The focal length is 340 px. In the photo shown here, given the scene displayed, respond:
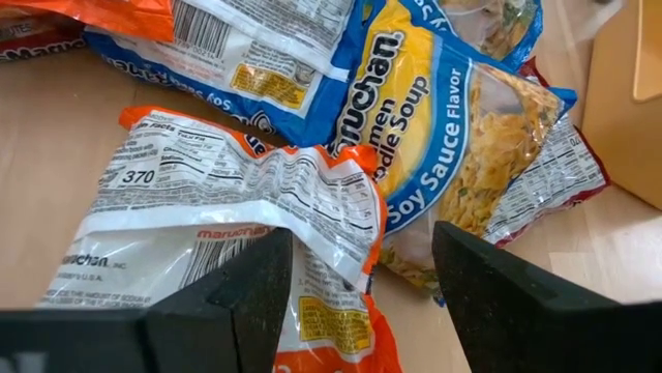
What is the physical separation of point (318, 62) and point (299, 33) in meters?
0.02

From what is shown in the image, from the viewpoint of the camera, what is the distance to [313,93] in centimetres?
18.0

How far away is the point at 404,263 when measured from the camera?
7.00 inches

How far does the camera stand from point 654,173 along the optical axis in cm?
25.6

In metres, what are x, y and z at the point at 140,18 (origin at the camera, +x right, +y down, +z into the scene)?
(-0.083, -0.074, 0.147)

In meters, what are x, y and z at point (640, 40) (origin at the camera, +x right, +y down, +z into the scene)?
(0.259, -0.120, 0.278)

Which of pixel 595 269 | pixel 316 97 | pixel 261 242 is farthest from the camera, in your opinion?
pixel 595 269

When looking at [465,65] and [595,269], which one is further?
[595,269]

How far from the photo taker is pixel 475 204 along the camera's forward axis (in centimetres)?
16.3

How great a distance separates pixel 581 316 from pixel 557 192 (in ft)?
0.63

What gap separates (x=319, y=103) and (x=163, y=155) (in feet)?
0.26

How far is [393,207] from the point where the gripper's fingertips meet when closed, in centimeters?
5.6

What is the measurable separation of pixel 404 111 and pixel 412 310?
119 millimetres

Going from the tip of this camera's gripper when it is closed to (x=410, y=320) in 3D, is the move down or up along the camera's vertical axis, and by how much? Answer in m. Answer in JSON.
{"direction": "down", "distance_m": 0.062}

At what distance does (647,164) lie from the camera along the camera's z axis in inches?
10.12

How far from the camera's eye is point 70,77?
0.602 feet

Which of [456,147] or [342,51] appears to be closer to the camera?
[456,147]

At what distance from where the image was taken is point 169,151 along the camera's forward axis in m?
0.14

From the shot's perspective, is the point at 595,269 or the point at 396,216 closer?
the point at 396,216

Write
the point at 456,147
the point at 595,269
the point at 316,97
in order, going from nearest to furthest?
the point at 456,147 < the point at 316,97 < the point at 595,269

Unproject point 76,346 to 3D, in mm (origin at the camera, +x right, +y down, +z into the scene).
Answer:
(-27, 17, 35)

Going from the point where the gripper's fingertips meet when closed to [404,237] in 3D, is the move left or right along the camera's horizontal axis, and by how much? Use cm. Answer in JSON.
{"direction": "right", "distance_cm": 2.7}

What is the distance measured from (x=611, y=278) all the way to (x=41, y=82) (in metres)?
0.40

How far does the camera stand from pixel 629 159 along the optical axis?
26.6 cm

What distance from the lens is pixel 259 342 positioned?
0.237 feet

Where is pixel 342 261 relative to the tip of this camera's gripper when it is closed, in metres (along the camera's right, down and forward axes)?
(-0.005, 0.010, 0.018)

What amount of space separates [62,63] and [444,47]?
20.6 cm
